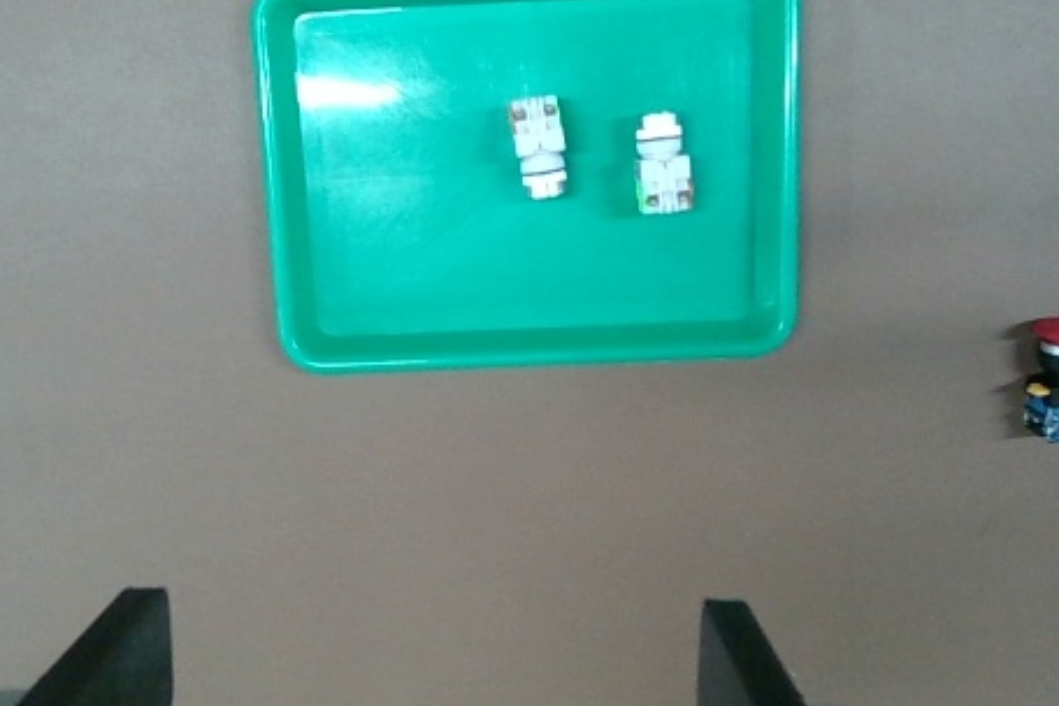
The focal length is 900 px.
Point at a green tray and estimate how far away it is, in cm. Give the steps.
Location: (532, 344)
Opposite edges: (264, 175), (800, 151)
Size in the image = sqrt((800 - 264)**2 + (175 - 151)**2) = 537 px
Physical size ~ 33.9 cm
Depth = focal length * physical size / size in the image = 900 * 33.9 / 537 = 56.8 cm
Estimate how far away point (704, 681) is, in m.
0.150
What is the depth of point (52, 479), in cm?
63.7
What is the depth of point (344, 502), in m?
0.638
